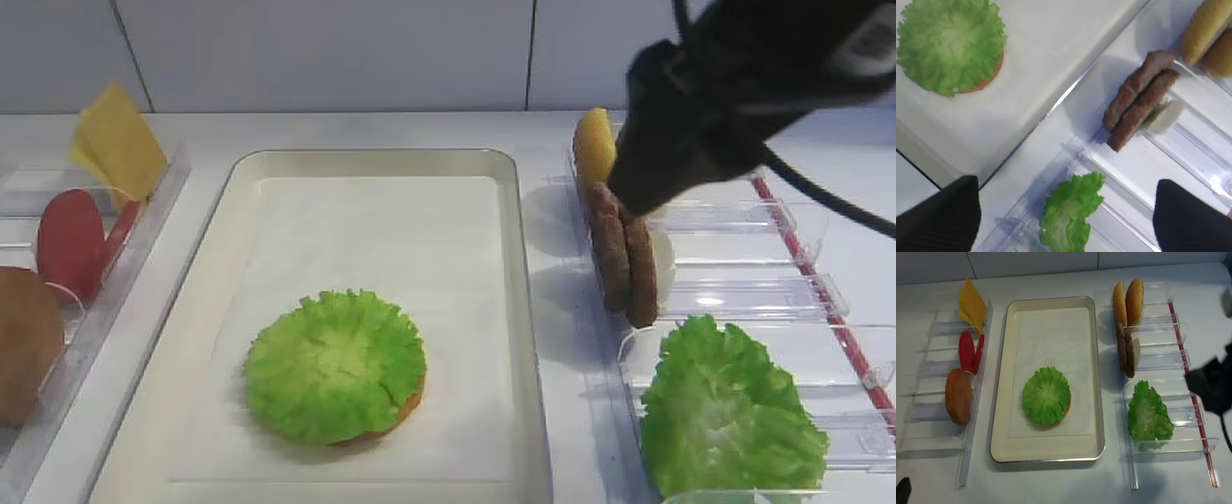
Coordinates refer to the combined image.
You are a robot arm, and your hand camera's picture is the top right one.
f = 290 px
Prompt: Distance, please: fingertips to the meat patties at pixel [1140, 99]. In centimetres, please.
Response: Measured at the fingertips, my distance to the meat patties at pixel [1140, 99] is 12.8 cm.

